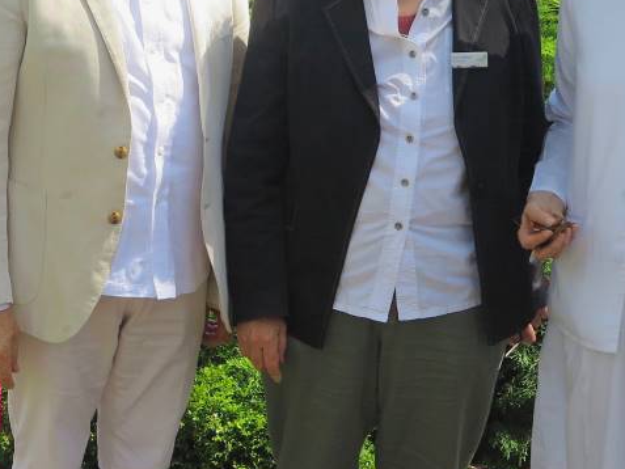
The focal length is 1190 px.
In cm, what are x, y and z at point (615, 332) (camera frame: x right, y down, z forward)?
(62, 20, 258)

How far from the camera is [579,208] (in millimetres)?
2663

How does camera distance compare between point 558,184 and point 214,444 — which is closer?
point 558,184

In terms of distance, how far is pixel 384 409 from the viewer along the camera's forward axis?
2.76 meters

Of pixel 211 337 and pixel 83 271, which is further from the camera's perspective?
pixel 211 337

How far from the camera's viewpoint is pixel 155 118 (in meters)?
2.61

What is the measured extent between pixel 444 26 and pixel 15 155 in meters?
0.99

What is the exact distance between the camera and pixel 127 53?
2.57 meters

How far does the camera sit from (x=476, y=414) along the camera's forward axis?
2.84 metres

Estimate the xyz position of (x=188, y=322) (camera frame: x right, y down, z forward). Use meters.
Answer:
(-0.29, 0.21, 2.77)

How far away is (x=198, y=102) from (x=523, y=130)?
75cm

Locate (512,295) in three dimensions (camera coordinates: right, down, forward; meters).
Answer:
(0.43, 0.13, 2.70)

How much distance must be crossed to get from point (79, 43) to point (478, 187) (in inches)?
36.1

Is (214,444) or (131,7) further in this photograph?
(214,444)

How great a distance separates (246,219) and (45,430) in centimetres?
67

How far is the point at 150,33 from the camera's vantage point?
260 centimetres

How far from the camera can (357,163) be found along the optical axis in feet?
8.53

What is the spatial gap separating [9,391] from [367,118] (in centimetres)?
106

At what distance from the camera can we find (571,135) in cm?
277

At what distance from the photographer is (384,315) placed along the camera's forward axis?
264 centimetres

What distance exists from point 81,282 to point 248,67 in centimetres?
62
